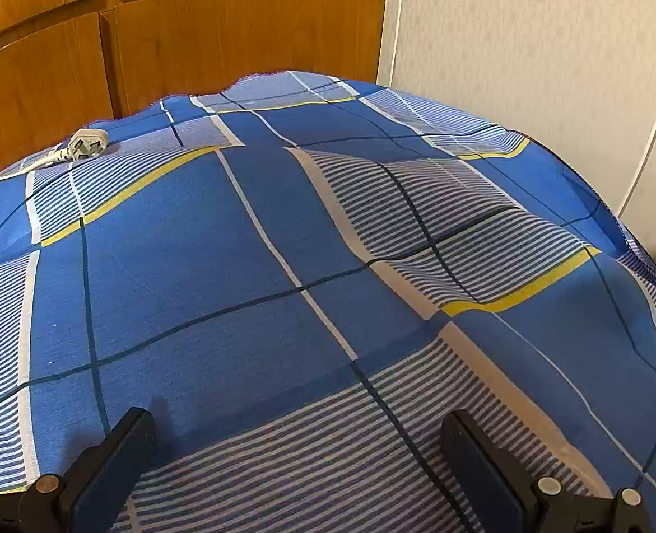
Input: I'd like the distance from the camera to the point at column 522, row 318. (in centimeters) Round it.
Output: about 15 cm
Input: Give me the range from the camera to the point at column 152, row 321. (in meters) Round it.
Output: about 0.13 m
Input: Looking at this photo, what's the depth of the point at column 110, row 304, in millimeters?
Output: about 135 mm
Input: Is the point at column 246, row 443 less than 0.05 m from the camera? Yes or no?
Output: no
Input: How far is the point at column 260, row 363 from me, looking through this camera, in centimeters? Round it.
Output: about 12 cm
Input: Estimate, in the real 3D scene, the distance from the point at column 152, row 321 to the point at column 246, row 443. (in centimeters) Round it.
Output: about 7 cm
